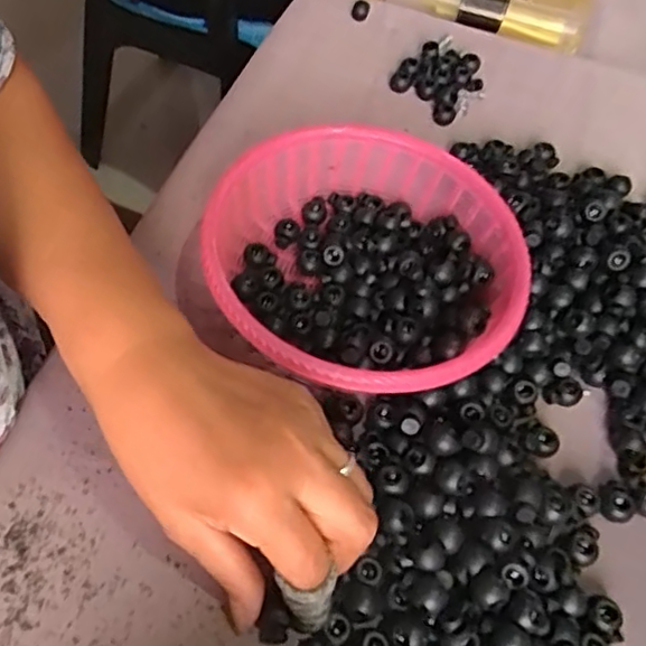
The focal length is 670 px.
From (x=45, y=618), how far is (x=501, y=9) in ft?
1.767

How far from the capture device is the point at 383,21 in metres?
0.550

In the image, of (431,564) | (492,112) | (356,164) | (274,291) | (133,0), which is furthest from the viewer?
(133,0)

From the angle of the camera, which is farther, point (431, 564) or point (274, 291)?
point (274, 291)

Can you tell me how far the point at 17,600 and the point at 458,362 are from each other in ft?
0.746

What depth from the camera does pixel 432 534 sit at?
12.17 inches

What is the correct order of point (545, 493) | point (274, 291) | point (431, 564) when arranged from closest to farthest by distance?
point (431, 564)
point (545, 493)
point (274, 291)

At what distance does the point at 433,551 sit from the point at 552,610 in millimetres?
58

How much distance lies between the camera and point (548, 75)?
54.0 cm

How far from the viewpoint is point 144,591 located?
295 mm

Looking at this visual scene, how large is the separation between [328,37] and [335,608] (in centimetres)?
41.4

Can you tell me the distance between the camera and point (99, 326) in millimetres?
279

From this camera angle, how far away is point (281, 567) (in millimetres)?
261

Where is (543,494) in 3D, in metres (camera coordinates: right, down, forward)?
(0.101, 0.080, 0.331)

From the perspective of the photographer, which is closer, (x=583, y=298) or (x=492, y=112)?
(x=583, y=298)

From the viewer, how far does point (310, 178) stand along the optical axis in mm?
417

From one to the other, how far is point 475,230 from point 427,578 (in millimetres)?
196

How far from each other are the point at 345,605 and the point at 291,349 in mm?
114

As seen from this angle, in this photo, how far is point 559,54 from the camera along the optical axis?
558 millimetres

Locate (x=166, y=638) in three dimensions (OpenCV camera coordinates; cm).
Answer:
(-6.9, 13.7, 28.7)

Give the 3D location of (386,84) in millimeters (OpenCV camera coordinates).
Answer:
(46, -178, 501)

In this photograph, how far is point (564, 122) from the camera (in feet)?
1.662

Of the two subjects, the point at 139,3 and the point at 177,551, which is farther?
the point at 139,3
